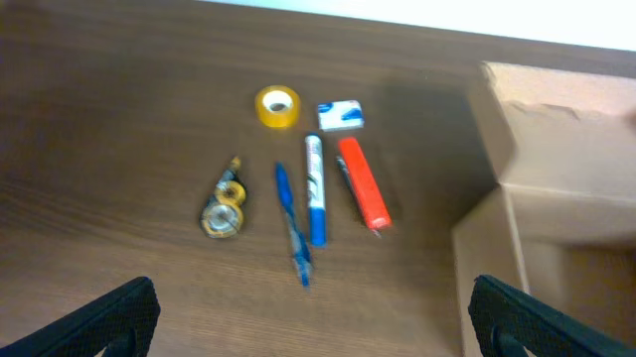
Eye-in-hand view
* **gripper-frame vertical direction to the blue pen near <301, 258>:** down
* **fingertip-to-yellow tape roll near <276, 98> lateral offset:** left: 53 mm
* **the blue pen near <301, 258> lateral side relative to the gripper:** left
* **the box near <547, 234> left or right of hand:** right
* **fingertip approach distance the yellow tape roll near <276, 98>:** 344 mm
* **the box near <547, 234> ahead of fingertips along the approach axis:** 200 mm
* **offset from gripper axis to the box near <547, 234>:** right: 235 mm; down: 123 mm
